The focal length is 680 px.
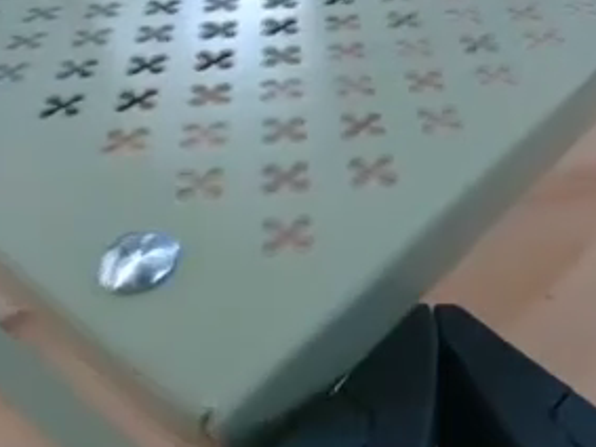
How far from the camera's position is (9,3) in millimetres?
152

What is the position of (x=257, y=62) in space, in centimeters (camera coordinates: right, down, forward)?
(-0.7, -3.0, 12.8)

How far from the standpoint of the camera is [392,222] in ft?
0.308

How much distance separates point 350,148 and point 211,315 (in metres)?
0.037

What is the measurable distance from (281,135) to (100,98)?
3.4cm

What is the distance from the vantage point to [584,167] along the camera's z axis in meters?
0.317

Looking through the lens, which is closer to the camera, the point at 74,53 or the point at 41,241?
the point at 41,241

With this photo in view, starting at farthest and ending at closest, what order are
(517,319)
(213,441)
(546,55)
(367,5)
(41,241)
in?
(517,319) → (367,5) → (546,55) → (41,241) → (213,441)

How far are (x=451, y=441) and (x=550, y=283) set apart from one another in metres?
0.196

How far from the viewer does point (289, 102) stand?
11.8 cm

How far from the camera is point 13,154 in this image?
11.2cm

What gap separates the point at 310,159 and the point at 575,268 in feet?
0.654

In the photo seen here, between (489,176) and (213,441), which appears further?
(489,176)

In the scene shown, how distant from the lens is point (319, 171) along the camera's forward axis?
0.340 ft

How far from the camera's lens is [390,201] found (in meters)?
0.097

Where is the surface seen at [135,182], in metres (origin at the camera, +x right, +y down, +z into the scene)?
(-0.024, -0.006, 0.105)

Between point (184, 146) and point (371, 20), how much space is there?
0.052m

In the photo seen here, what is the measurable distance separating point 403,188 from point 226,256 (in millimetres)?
27

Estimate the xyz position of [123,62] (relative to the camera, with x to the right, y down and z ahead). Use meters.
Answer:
(-0.032, -0.030, 0.131)

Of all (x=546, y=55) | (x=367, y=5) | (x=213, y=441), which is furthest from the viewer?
(x=367, y=5)

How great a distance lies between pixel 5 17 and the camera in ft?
0.483

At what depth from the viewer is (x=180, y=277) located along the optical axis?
90mm

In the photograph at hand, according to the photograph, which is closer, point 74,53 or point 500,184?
point 500,184
